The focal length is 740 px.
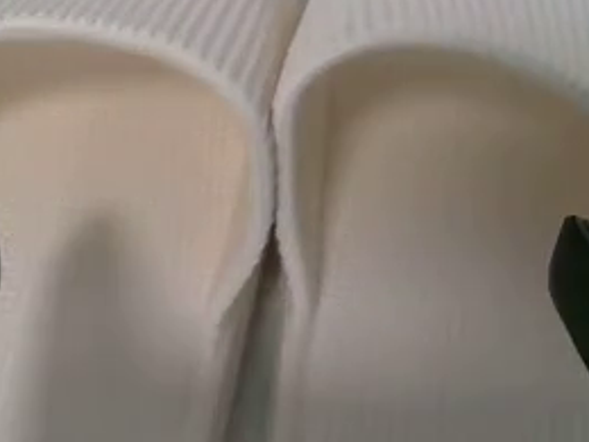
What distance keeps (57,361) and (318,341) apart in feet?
0.206

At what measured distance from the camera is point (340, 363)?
17.6 centimetres

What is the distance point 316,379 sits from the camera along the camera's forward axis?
0.580 feet

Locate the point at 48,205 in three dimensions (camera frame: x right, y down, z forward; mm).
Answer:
(-60, -4, 174)

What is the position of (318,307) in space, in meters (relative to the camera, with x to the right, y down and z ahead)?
(0.005, 0.021, 0.180)

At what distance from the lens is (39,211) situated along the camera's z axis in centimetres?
17.4

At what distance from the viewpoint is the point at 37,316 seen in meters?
0.169

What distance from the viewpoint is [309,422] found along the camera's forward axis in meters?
0.173

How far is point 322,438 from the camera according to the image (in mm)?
171

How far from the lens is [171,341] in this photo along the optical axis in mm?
175

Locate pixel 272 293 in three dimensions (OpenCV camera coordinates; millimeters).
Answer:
(-6, 19, 189)

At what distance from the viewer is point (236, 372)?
0.181 m

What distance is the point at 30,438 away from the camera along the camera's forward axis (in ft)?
0.539
